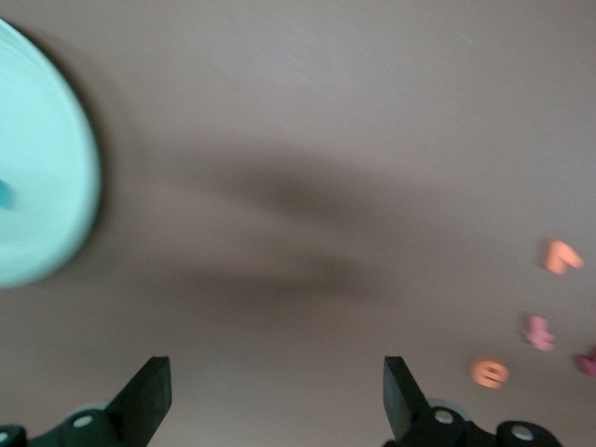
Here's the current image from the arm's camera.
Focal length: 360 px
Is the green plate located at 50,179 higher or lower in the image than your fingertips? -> Higher
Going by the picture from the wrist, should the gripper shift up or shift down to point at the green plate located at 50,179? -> Up
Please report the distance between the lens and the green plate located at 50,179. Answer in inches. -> ~10.5 in
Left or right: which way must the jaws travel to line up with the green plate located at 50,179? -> Left
